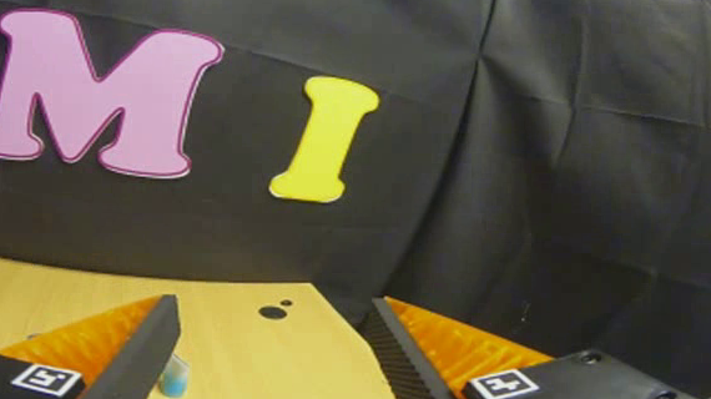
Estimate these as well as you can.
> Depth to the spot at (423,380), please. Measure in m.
0.092m
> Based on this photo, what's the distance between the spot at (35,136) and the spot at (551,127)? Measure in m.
1.166m
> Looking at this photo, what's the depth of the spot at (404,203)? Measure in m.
0.968m
